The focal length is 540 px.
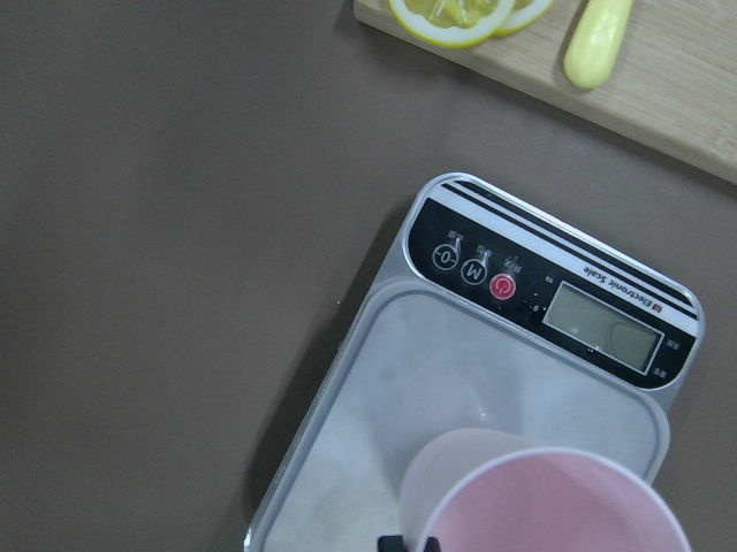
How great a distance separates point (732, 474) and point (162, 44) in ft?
1.156

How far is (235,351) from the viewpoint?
256 millimetres

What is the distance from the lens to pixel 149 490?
0.254 metres

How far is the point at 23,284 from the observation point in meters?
0.251

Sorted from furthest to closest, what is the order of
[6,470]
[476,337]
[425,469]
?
[6,470] → [476,337] → [425,469]

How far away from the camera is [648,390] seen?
0.245 m

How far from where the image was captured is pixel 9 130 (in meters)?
0.251

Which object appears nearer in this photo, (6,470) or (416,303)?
(416,303)

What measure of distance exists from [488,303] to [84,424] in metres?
0.197

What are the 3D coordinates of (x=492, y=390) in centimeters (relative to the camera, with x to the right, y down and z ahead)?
(5.2, 4.7, 22.5)

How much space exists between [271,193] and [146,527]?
17.0 centimetres

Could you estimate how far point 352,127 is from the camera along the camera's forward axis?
0.259 metres

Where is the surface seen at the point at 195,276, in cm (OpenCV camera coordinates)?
(-8.3, -0.1, 25.5)

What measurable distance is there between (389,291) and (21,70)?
0.667 ft

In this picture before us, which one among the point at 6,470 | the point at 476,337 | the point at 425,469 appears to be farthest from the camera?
the point at 6,470

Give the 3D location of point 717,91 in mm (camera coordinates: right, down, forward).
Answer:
(165, -89, 253)

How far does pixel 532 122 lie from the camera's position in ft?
0.866

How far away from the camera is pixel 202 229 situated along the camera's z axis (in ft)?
0.838

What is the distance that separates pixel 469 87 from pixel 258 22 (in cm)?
10.6

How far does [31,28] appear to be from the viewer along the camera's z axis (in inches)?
9.89

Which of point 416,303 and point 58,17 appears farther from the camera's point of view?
point 58,17

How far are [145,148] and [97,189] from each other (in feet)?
0.097

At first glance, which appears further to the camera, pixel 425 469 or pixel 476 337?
pixel 476 337
